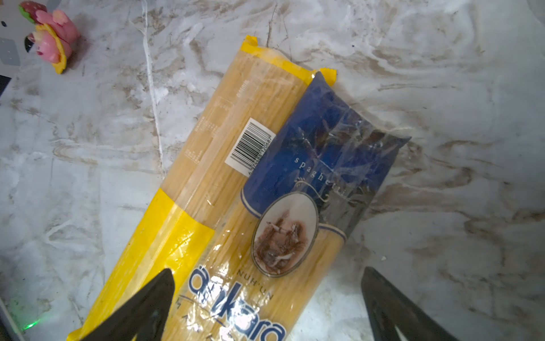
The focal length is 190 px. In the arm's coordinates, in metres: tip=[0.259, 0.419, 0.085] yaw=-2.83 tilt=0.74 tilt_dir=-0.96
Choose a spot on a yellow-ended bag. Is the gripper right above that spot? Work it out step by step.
Yellow-ended bag: at (206, 165)
Spot straight below the gripper: (278, 262)
Offset right in the picture ≈ -0.056 m
Offset up in the picture ≈ 0.064 m
Picture right, in the arm's axes = (cos(yaw), sin(yaw)) = (cos(-2.83), sin(-2.83)) = (-0.952, -0.307)
Picture up, in the arm's axes = (-sin(yaw), cos(yaw)) = (0.307, -0.952)
Move = offset right · picture right + offset up · picture up = -0.056 · (-0.952, -0.307) + 0.064 · (0.307, -0.952) = (0.073, -0.044) m
New position = tip + move = (0.259, 0.419) + (0.073, -0.044) = (0.332, 0.375) m
Distance to move = √(0.073² + (-0.044)²) = 0.085 m
Lined up (within 0.02 m)? 0.085 ≥ 0.02, so no
